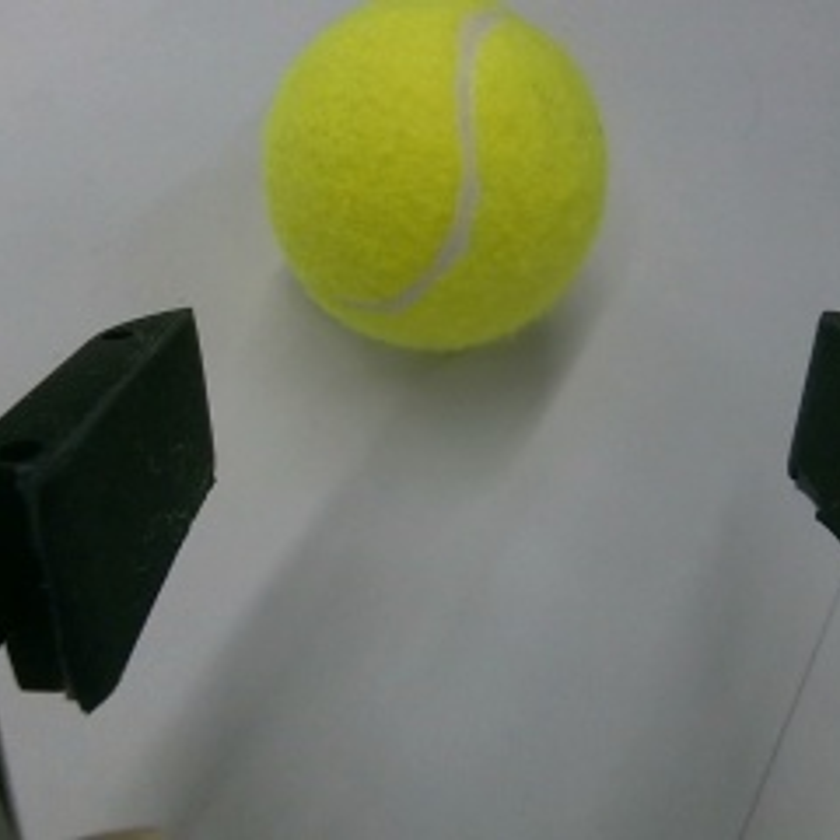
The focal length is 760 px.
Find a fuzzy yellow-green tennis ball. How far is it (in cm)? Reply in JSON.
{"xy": [432, 131], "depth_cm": 12.1}
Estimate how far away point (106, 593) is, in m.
0.077
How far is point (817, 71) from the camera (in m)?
0.237
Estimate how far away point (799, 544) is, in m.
0.163
